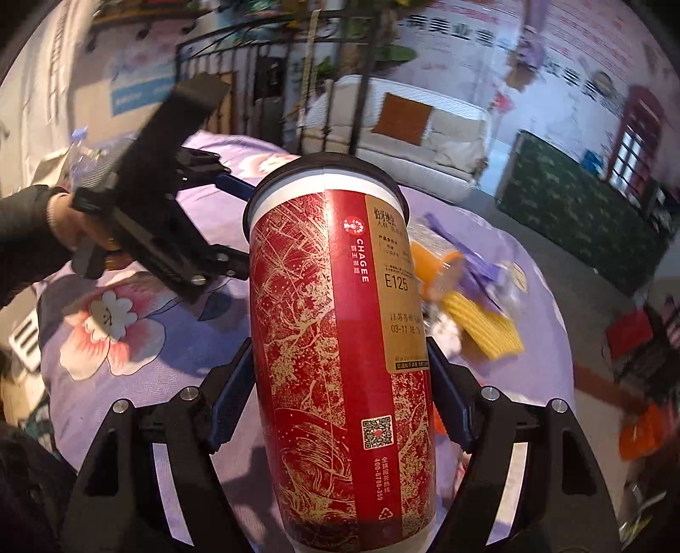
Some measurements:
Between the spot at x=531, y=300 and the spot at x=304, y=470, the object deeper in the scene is the spot at x=531, y=300.
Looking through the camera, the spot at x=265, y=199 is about 10.6cm away.
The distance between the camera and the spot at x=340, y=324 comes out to 8.1cm.
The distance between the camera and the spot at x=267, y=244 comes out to 9.8cm.
